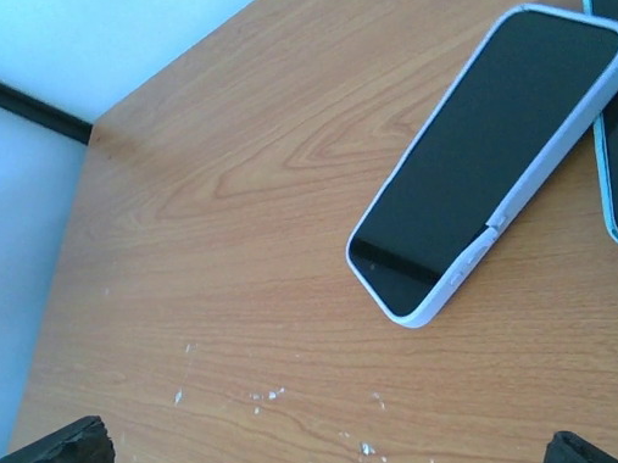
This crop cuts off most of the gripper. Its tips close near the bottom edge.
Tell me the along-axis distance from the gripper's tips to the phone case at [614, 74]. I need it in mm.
Around 125 mm.
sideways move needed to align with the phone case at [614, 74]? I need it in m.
Right by 0.106 m.
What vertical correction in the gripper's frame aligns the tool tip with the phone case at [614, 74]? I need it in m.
Up by 0.060 m.
